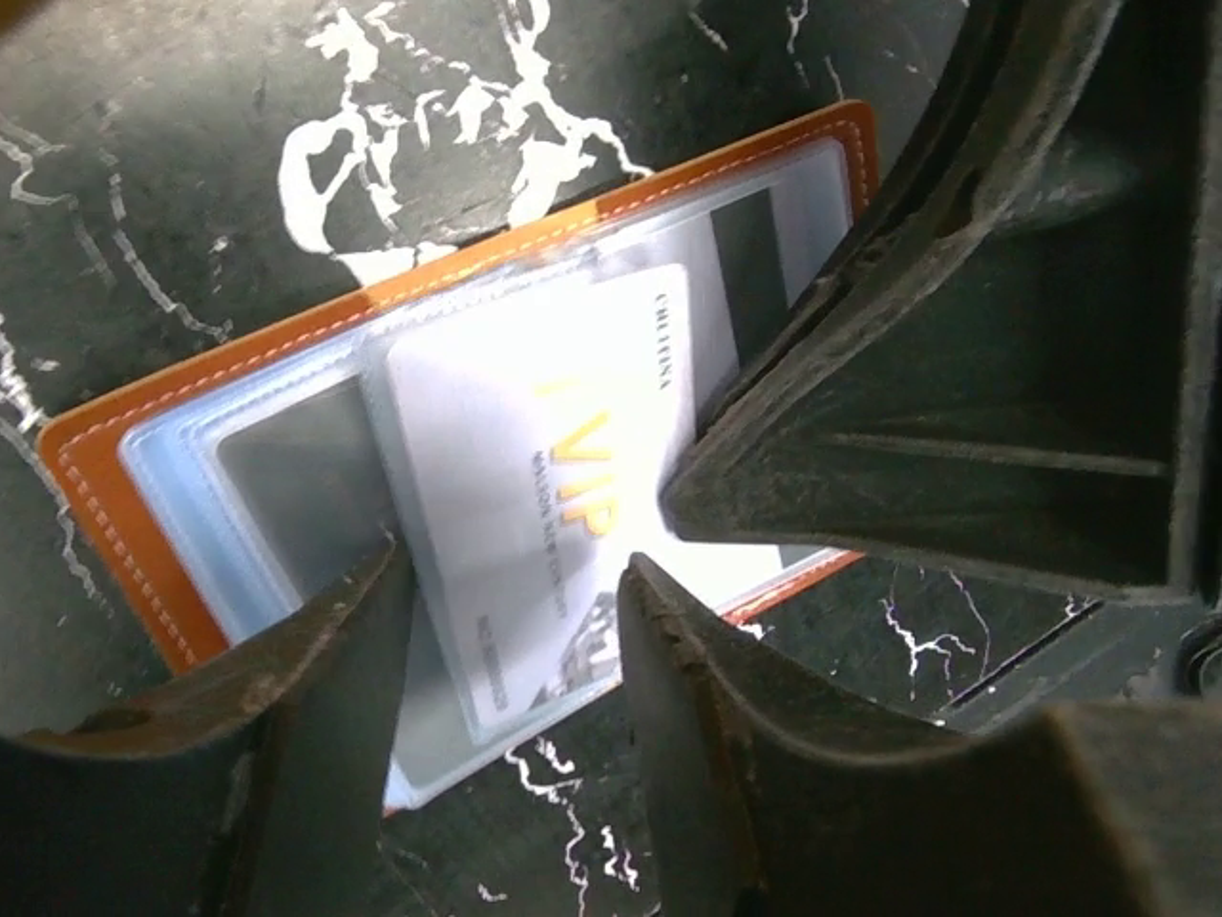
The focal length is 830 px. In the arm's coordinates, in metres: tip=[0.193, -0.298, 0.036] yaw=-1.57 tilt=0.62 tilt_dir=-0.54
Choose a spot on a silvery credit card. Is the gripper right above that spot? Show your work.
Silvery credit card: pixel (537, 507)
Going straight down, the gripper lands at: (497, 553)
Offset right in the picture ≈ 0.007 m
Offset up in the picture ≈ 0.009 m
Picture right, in the arm's axes = (cos(yaw), sin(yaw)) = (cos(-1.57), sin(-1.57)) = (0.001, -1.000)
Picture up, in the arm's axes = (-sin(yaw), cos(yaw)) = (1.000, 0.001)
Move = offset right × picture right + offset up × picture up = 0.007 × (0.001, -1.000) + 0.009 × (1.000, 0.001) = (0.009, -0.007) m
Goal = tip + move = (0.193, -0.298) + (0.009, -0.007) = (0.202, -0.305) m
Length of the move = √(0.009² + (-0.007)²) = 0.011 m
Lined up (within 0.02 m)? 0.011 < 0.02, so yes
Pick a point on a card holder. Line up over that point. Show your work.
Card holder: pixel (107, 478)
Going straight down, the gripper lands at: (497, 553)
Offset right in the picture ≈ -0.064 m
Offset up in the picture ≈ 0.019 m
Picture right, in the arm's axes = (cos(yaw), sin(yaw)) = (cos(-1.57), sin(-1.57)) = (0.001, -1.000)
Picture up, in the arm's axes = (-sin(yaw), cos(yaw)) = (1.000, 0.001)
Move = offset right × picture right + offset up × picture up = -0.064 × (0.001, -1.000) + 0.019 × (1.000, 0.001) = (0.019, 0.064) m
Goal = tip + move = (0.193, -0.298) + (0.019, 0.064) = (0.212, -0.234) m
Length of the move = √(0.019² + 0.064²) = 0.067 m
Already lined up (within 0.02 m)? 0.067 ≥ 0.02, so no
